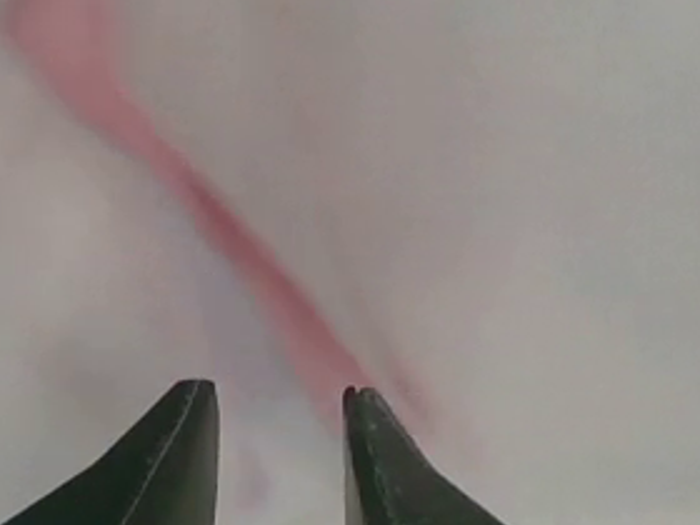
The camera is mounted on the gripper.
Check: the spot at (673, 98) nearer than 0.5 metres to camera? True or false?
True.
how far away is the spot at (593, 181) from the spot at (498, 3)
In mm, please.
45 millimetres.
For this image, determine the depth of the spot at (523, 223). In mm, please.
214 millimetres.
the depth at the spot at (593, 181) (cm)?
21.2 centimetres.
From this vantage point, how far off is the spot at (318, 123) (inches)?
7.9 inches.
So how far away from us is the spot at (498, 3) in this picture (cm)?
19.5 centimetres.
